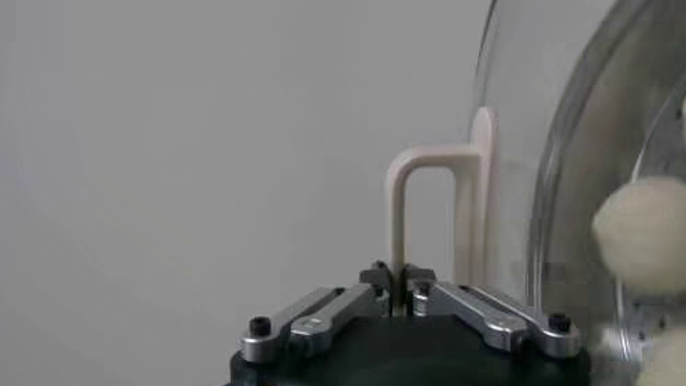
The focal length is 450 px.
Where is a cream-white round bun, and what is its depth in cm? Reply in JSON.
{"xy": [652, 227], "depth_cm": 27.1}
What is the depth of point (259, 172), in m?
0.540
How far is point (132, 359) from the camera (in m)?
0.567
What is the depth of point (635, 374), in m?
0.308
